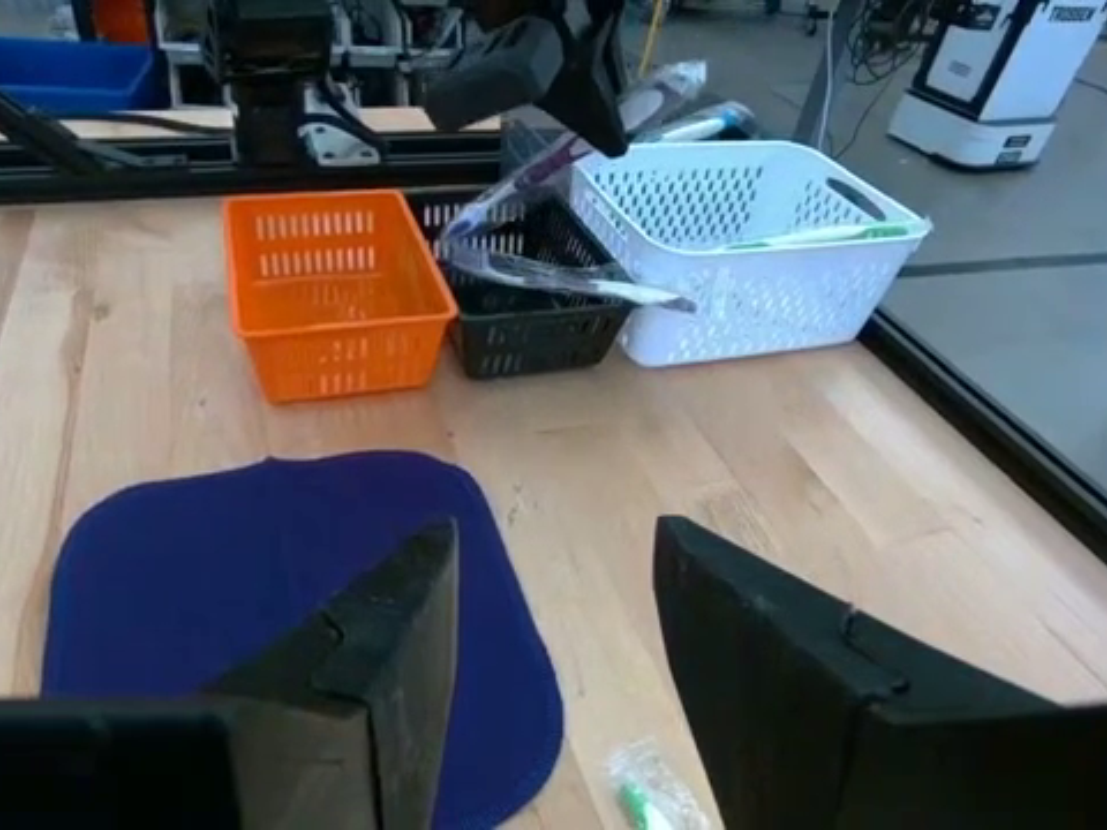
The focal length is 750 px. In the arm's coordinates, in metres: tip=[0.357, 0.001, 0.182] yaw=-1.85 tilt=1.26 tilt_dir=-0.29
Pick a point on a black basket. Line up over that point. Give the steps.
Black basket: at (526, 333)
Spot straight below the gripper: below the image
Error right in the image ≈ 0.020 m
Error up in the image ≈ 0.278 m
Image right, in the arm's axes = (cos(yaw), sin(yaw)) = (cos(-1.85), sin(-1.85)) = (-0.276, -0.961)
Image up, in the arm's axes = (-sin(yaw), cos(yaw)) = (0.961, -0.276)
Move = error right × image right + error up × image up = 0.020 × (-0.276, -0.961) + 0.278 × (0.961, -0.276) = (0.262, -0.096) m
New position = tip + move = (0.357, 0.001) + (0.262, -0.096) = (0.619, -0.095) m
Length of the move = √(0.262² + (-0.096)²) = 0.279 m
Lined up already (within 0.02 m)? 0.279 ≥ 0.02, so no
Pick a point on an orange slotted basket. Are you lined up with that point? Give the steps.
Orange slotted basket: at (335, 287)
Spot straight below the gripper: below the image
Error right in the image ≈ -0.101 m
Error up in the image ≈ 0.367 m
Image right, in the arm's axes = (cos(yaw), sin(yaw)) = (cos(-1.85), sin(-1.85)) = (-0.276, -0.961)
Image up, in the arm's axes = (-sin(yaw), cos(yaw)) = (0.961, -0.276)
Move = error right × image right + error up × image up = -0.101 × (-0.276, -0.961) + 0.367 × (0.961, -0.276) = (0.381, -0.004) m
New position = tip + move = (0.357, 0.001) + (0.381, -0.004) = (0.738, -0.003) m
Length of the move = √(0.381² + (-0.004)²) = 0.381 m
Lined up (within 0.02 m)? 0.381 ≥ 0.02, so no
